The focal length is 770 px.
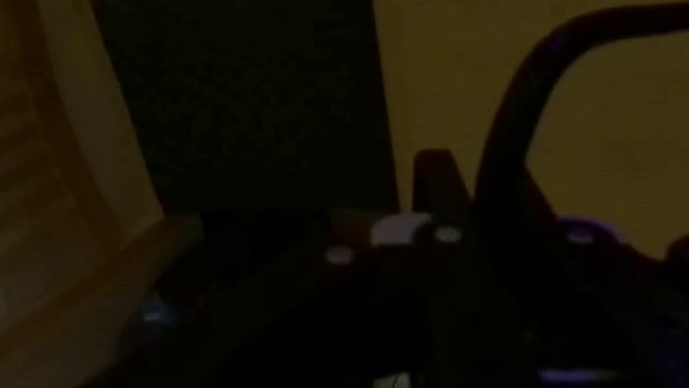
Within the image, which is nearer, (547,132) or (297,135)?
(547,132)

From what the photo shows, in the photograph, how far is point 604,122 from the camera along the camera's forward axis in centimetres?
62.5

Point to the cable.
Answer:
(635,19)

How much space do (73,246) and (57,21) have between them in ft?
1.075

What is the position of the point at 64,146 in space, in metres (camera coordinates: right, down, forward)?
(-0.406, -0.070, 1.114)

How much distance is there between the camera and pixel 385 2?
642 mm

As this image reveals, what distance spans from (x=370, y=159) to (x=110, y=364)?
2.095 ft

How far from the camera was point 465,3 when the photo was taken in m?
0.622

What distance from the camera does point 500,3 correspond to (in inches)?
24.13

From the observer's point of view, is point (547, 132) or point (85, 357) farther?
point (85, 357)

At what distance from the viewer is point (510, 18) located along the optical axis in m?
0.615

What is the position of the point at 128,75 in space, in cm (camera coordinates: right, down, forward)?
(-32.0, -17.6, 112.8)

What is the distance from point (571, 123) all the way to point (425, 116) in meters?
0.122

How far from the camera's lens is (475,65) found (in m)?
0.640

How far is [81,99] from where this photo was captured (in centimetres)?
114.5

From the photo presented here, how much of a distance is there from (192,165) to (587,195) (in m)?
0.657

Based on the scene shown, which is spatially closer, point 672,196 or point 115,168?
point 672,196

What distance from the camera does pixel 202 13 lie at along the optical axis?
3.377 ft
